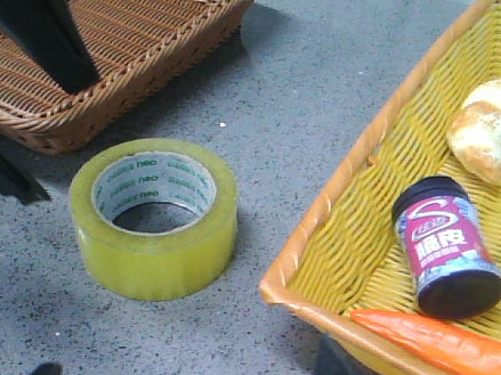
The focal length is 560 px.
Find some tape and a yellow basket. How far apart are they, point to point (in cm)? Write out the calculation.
Tape: pixel (175, 263), depth ≈ 34.4 cm
Yellow basket: pixel (341, 263), depth ≈ 34.0 cm
Difference in the image plane ≈ 10.1 cm
Depth difference = 34.4 - 34.0 = 0.4 cm
Straight-line distance = sqrt(difference in the image plane^2 + depth difference^2) = sqrt(10.1^2 + 0.4^2) = 10.1 cm
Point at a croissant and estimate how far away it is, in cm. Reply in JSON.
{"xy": [499, 124], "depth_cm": 40.3}
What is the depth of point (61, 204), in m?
0.431
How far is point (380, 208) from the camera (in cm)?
37.6
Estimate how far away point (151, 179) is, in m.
0.412
